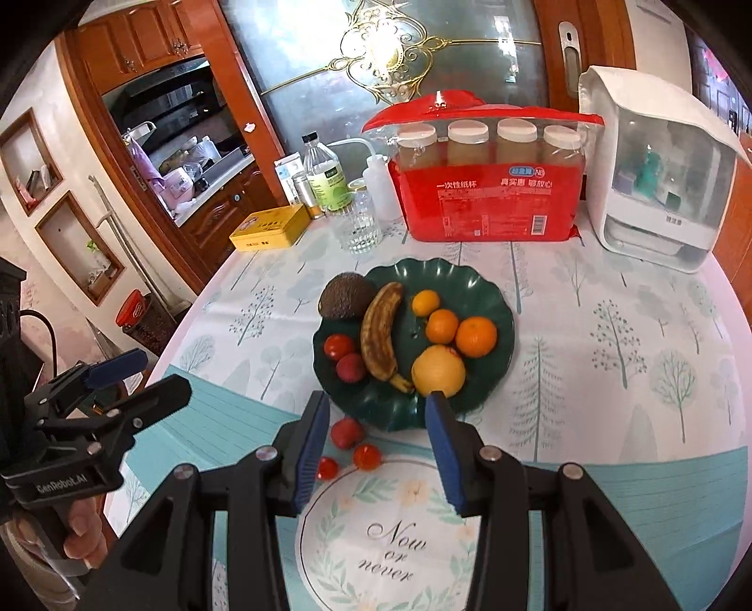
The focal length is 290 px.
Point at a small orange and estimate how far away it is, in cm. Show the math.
Position in the image: (476, 333)
Edge pixels: (476, 316), (476, 357)
Apparent size = 357 - 316 = 41 px
Physical size ≈ 4.4 cm
Depth = focal length × physical size / apparent size = 290 × 4.4 / 41 = 31.1 cm
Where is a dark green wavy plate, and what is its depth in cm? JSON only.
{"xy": [372, 402], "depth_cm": 30.5}
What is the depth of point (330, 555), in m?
0.22
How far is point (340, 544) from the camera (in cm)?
22.2
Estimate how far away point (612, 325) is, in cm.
27.9
